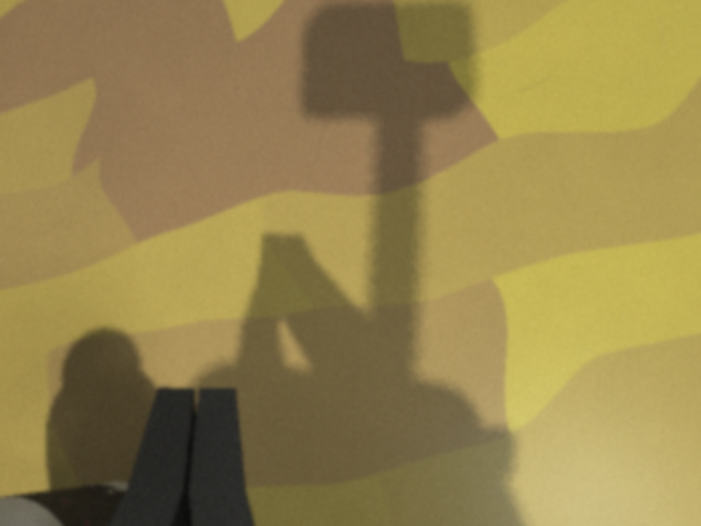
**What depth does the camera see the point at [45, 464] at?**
0.222 meters

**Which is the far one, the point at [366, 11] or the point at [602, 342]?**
the point at [366, 11]

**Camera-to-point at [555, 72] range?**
0.258 meters

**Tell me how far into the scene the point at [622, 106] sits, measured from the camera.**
0.252 meters

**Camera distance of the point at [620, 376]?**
0.225 meters

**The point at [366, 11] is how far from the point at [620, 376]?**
0.177 meters

